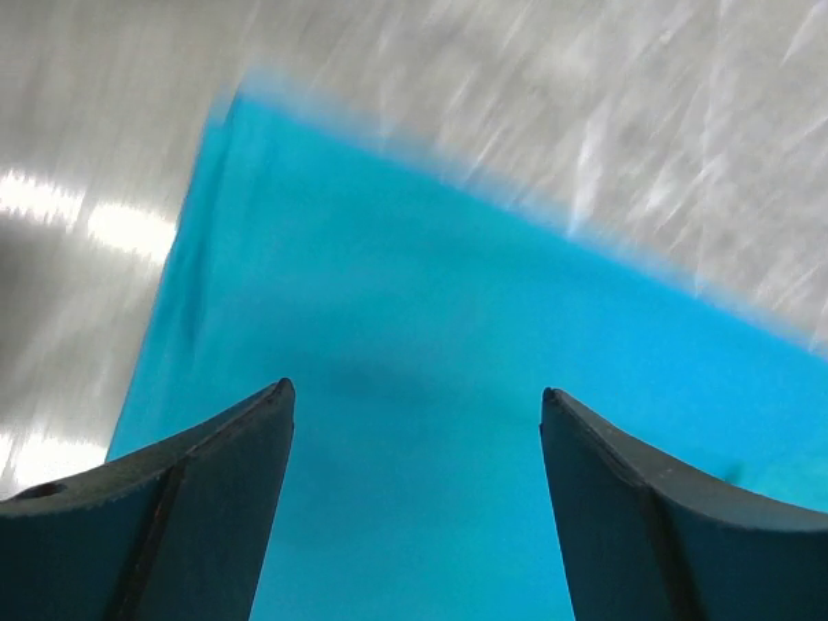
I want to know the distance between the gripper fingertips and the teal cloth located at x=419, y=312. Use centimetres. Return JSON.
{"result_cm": 12.4}
